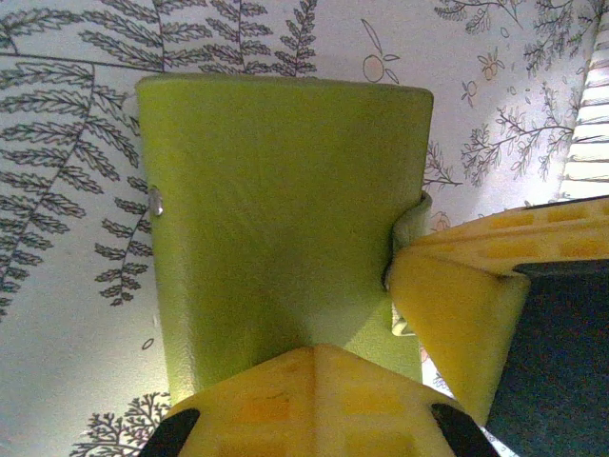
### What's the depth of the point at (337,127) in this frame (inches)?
approximately 3.3 inches

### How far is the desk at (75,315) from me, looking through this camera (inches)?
approximately 3.0 inches

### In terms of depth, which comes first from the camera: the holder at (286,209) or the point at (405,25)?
the holder at (286,209)

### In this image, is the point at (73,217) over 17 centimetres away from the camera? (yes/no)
no

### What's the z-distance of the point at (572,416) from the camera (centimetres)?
approximately 6.5 centimetres

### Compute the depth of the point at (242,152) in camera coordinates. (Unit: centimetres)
approximately 7.2 centimetres

